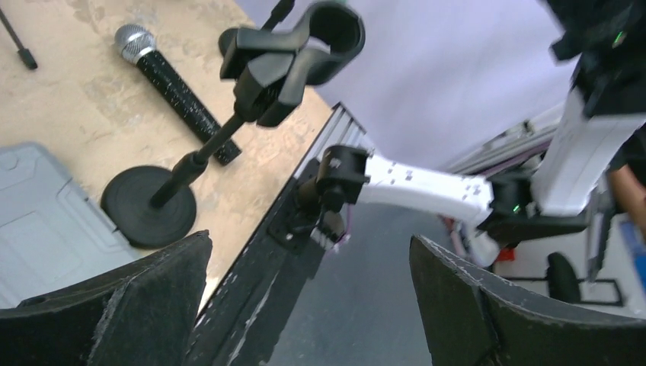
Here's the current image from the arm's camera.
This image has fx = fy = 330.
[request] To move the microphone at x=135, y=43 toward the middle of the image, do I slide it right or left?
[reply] Right
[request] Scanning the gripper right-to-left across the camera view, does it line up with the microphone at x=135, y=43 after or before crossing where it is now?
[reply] After
